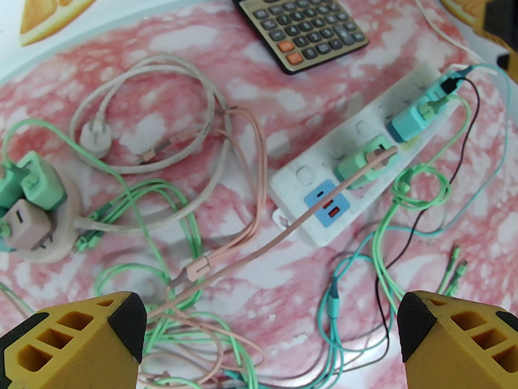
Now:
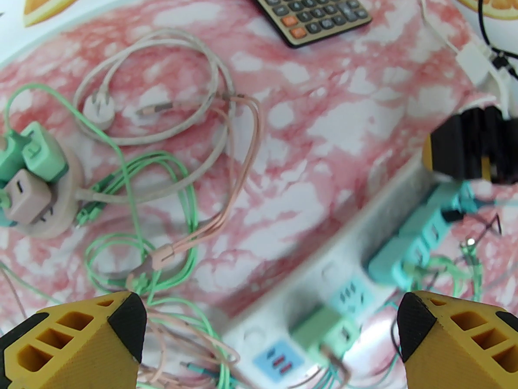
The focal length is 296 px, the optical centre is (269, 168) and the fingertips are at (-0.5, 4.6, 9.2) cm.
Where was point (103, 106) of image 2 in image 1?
[100, 134]
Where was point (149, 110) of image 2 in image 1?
[145, 139]
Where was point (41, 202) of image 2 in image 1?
[40, 231]
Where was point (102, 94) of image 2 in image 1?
[98, 122]
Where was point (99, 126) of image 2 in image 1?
[96, 155]
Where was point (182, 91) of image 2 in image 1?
[178, 119]
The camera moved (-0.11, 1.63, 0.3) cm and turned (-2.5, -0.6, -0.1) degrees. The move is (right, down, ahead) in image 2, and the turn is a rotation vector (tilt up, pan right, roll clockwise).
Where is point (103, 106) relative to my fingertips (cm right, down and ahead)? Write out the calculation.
In image 1: (100, 134)
Lens distortion: too large to triangulate
Depth by eye ~ 24.4 cm
Right of the camera ~ -16.1 cm
Down from the camera ~ -6.0 cm
From the fingertips = (right, down, depth) - fingertips = (-16.1, -6.0, 24.4) - (-0.5, 4.6, 9.2) = (-15.6, -10.6, 15.2) cm
Is that point where the fingertips would close? no
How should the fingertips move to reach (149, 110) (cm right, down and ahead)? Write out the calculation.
In image 1: (145, 139)
Lens distortion: too large to triangulate
Depth by eye ~ 26.5 cm
Right of the camera ~ -11.7 cm
Down from the camera ~ -5.6 cm
From the fingertips = (right, down, depth) - fingertips = (-11.7, -5.6, 26.5) - (-0.5, 4.6, 9.2) = (-11.2, -10.2, 17.3) cm
Is that point where the fingertips would close? no
